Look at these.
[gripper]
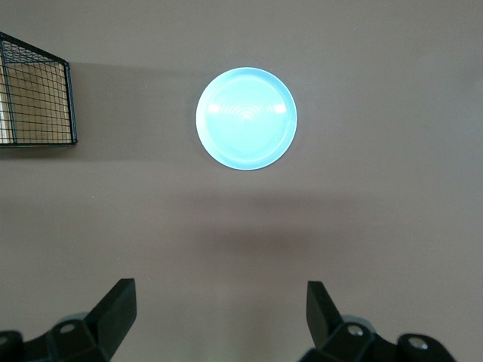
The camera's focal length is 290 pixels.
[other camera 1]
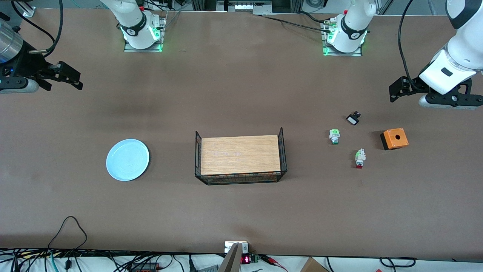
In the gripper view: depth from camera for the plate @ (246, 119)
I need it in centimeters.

55.0

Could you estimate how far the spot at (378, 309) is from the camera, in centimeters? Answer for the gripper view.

59.7

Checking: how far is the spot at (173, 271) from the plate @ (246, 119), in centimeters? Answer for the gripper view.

34.5

